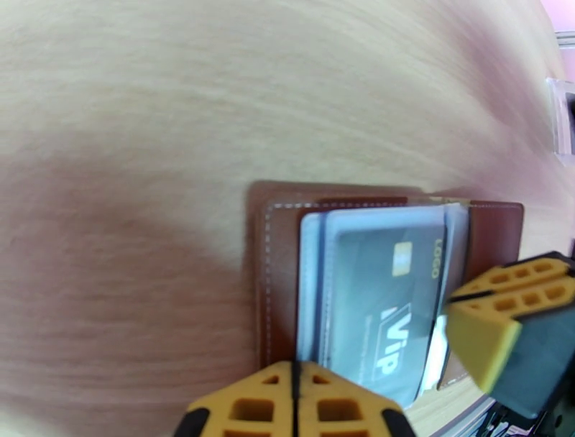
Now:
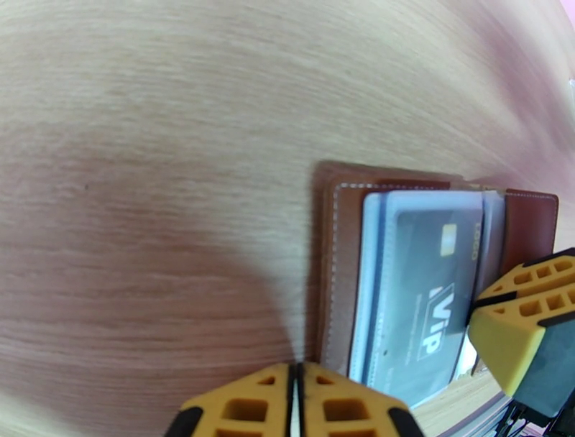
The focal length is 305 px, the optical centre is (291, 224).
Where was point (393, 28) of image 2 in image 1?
[324, 38]
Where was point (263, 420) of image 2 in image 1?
on the gripper
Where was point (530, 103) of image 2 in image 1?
[499, 107]
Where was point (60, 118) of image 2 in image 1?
out of view
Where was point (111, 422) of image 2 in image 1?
out of view
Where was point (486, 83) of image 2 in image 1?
[444, 90]
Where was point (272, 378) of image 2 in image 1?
on the gripper
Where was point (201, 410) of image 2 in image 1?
on the gripper
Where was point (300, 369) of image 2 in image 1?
on the gripper
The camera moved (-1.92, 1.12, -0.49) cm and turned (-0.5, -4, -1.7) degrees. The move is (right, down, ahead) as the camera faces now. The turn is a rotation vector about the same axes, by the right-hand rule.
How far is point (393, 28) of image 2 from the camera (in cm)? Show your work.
Match in image 1: (324, 38)
Lens distortion: too large to triangulate
Depth ≈ 8.9 cm
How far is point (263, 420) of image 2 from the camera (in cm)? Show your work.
Match in image 1: it moves with the camera, so can't triangulate
Depth ≈ 7.2 cm
